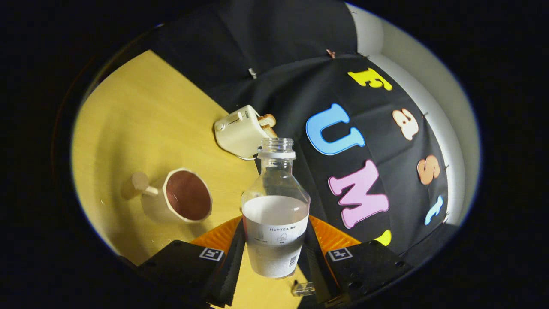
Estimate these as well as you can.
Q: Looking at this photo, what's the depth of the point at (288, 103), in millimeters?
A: Roughly 850 millimeters.
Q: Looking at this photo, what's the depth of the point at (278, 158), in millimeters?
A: Roughly 108 millimeters.
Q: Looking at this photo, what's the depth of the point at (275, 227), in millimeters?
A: Roughly 94 millimeters.
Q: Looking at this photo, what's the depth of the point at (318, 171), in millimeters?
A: Roughly 714 millimeters.
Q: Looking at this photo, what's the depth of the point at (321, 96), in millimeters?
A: Roughly 816 millimeters.
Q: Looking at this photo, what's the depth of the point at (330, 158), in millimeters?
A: Roughly 715 millimeters.
